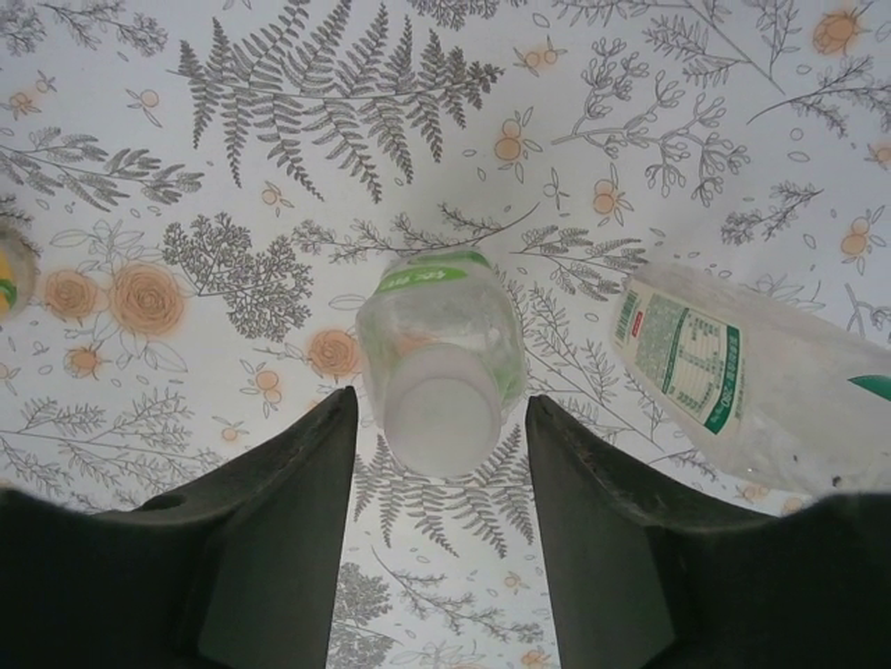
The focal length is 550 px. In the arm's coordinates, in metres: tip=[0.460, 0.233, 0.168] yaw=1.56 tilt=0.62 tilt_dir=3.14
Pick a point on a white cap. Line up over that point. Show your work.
White cap: pixel (440, 403)
Spot straight below the gripper: (441, 402)
Gap right in the picture ≈ 0.000 m
Gap up in the picture ≈ 0.001 m
Picture right, in the arm's axes = (cos(yaw), sin(yaw)) = (cos(1.56), sin(1.56)) = (0.011, 1.000)
Picture up, in the arm's axes = (-sin(yaw), cos(yaw)) = (-1.000, 0.011)
Move = gap right × picture right + gap up × picture up = 0.000 × (0.011, 1.000) + 0.001 × (-1.000, 0.011) = (-0.001, 0.000) m
Goal = tip + move = (0.460, 0.233) + (-0.001, 0.000) = (0.459, 0.233) m
Distance to move = √((-0.001)² + 0.000²) = 0.001 m
Already lined up (within 0.02 m)? 0.001 < 0.02, so yes
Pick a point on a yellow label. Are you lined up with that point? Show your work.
Yellow label: pixel (7, 278)
Spot straight below the gripper: (441, 402)
Gap right in the picture ≈ -0.221 m
Gap up in the picture ≈ 0.014 m
Picture right, in the arm's axes = (cos(yaw), sin(yaw)) = (cos(1.56), sin(1.56)) = (0.011, 1.000)
Picture up, in the arm's axes = (-sin(yaw), cos(yaw)) = (-1.000, 0.011)
Move = gap right × picture right + gap up × picture up = -0.221 × (0.011, 1.000) + 0.014 × (-1.000, 0.011) = (-0.016, -0.221) m
Goal = tip + move = (0.460, 0.233) + (-0.016, -0.221) = (0.444, 0.012) m
Distance to move = √((-0.016)² + (-0.221)²) = 0.222 m
Lined up (within 0.02 m)? 0.222 ≥ 0.02, so no
